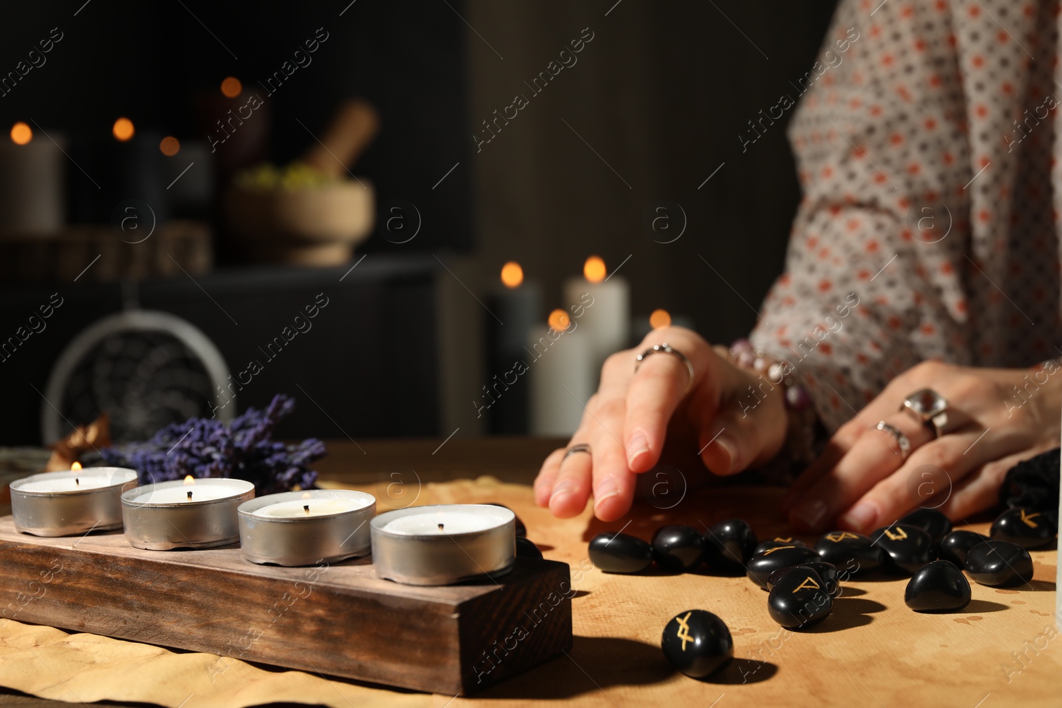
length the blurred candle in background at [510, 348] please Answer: It's 15.3 centimeters long.
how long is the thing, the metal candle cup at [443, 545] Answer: My estimate is 3.8 centimeters.
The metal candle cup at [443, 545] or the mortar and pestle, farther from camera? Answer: the mortar and pestle
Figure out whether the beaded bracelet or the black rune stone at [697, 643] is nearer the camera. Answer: The black rune stone, it seems.
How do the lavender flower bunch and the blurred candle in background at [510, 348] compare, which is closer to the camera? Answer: The lavender flower bunch.
